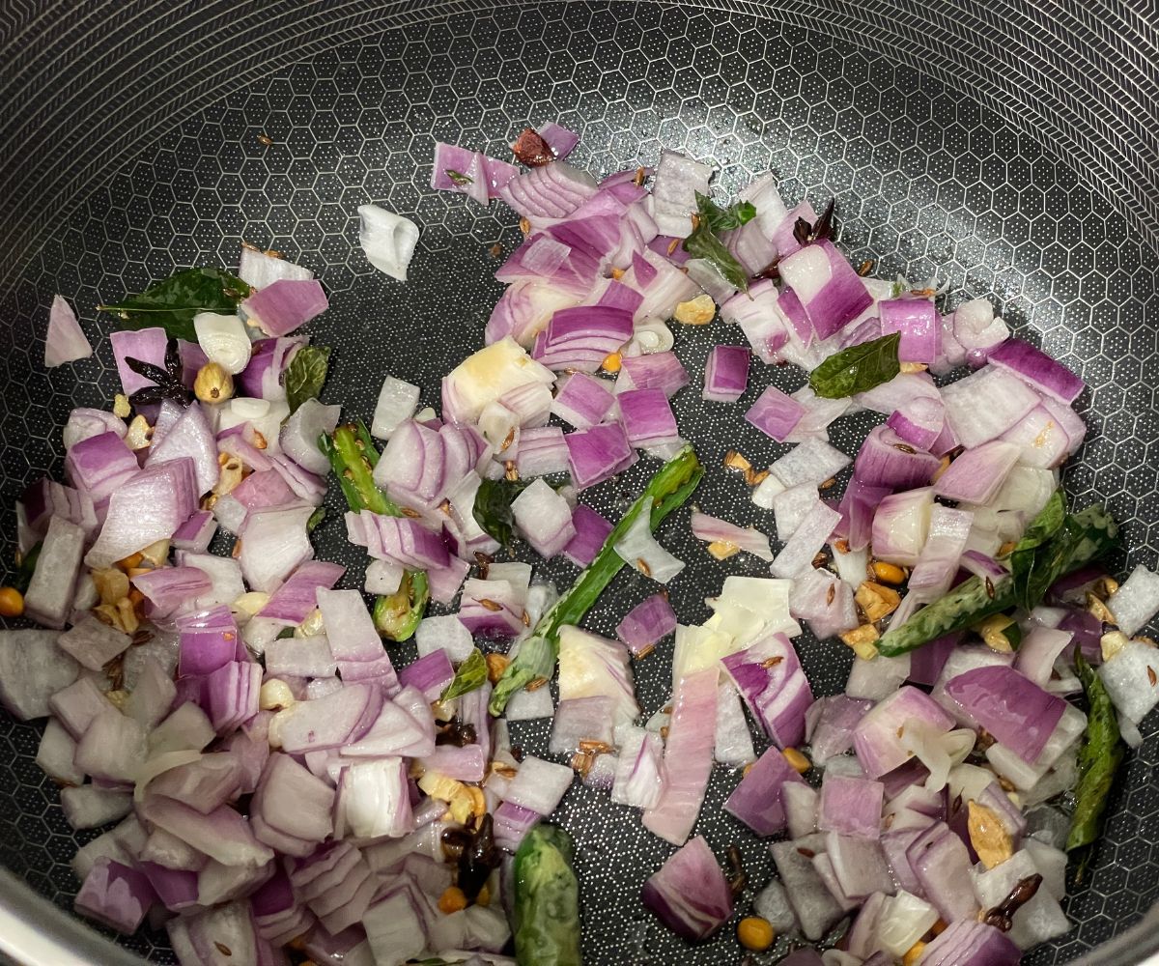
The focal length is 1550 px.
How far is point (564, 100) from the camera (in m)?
0.362
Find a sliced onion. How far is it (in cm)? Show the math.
Location: (64, 336)
Endpoints: (60, 296), (66, 360)
Size in pixels = √((66 − 60)² + (360 − 296)²) = 64 px
Physical size ≈ 1.4 cm
Distance = focal length × physical size / size in pixels = 1550 × 1.4 / 64 = 33.9 cm
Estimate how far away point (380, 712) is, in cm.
31.2
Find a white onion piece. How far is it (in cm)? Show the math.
Location: (268, 269)
Endpoints: (239, 265), (313, 275)
Size in pixels = √((313 − 239)² + (275 − 265)²) = 75 px
Physical size ≈ 1.7 cm
Distance = focal length × physical size / size in pixels = 1550 × 1.7 / 75 = 35.1 cm
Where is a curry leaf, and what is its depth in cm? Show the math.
Location: (181, 301)
Endpoints: (99, 310), (248, 285)
Size in pixels = √((248 − 99)² + (310 − 285)²) = 151 px
Physical size ≈ 3.3 cm
Distance = focal length × physical size / size in pixels = 1550 × 3.3 / 151 = 33.9 cm
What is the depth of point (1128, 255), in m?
0.335
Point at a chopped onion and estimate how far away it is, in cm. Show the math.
Location: (690, 892)
Endpoints: (685, 845), (694, 941)
Size in pixels = √((694 − 685)² + (941 − 845)²) = 96 px
Physical size ≈ 1.9 cm
Distance = focal length × physical size / size in pixels = 1550 × 1.9 / 96 = 30.7 cm
